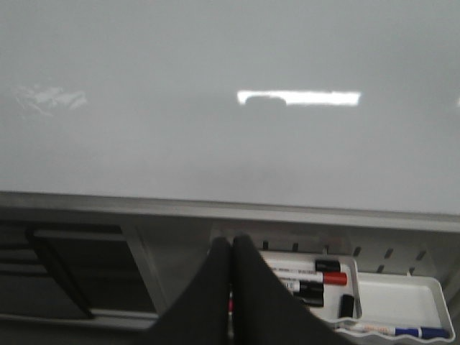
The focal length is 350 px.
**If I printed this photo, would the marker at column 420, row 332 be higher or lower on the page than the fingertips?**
Lower

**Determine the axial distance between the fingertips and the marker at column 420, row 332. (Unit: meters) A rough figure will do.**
Approx. 0.23 m

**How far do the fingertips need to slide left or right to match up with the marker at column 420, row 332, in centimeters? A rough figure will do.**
23 cm right

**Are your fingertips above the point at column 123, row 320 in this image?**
Yes

